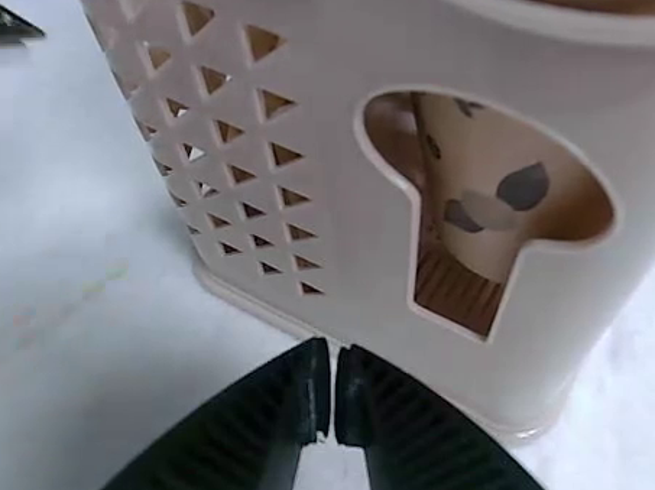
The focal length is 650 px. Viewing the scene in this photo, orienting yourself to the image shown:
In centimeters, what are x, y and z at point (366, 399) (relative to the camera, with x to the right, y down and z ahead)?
(0.7, 2.8, 11.9)

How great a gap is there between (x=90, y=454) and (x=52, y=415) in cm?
2.0

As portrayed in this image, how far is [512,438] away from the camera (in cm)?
20.5

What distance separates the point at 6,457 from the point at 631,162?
0.205 metres

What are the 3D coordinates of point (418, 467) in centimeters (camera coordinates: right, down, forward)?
(1.4, 3.3, 9.6)

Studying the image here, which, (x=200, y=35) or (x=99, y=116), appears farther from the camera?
(x=99, y=116)

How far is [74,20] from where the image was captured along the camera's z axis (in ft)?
1.107

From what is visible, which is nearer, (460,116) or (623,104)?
(623,104)

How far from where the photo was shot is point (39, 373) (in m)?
0.230

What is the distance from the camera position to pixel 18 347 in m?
0.236

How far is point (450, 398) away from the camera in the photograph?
0.206 metres

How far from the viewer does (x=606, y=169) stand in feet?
0.331

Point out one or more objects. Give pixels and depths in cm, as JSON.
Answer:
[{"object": "cut-out", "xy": [476, 210], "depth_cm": 13.7}]

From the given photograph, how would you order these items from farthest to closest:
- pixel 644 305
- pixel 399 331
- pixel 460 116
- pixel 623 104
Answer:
pixel 644 305 > pixel 399 331 > pixel 460 116 > pixel 623 104

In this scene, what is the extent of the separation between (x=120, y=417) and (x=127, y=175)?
0.106 metres

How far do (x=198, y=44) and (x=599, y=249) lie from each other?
0.088 metres

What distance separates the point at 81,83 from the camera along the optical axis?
312 mm

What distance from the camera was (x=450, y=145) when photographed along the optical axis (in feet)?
0.415
